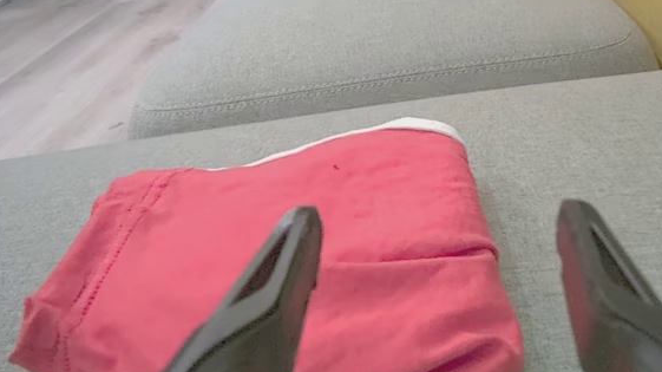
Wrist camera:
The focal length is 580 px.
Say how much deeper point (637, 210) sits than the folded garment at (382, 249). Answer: about 34 mm
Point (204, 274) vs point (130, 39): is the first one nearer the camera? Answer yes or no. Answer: yes
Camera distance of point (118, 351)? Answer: about 196 mm
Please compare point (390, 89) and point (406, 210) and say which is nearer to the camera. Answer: point (406, 210)
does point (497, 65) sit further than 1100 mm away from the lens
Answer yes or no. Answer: no
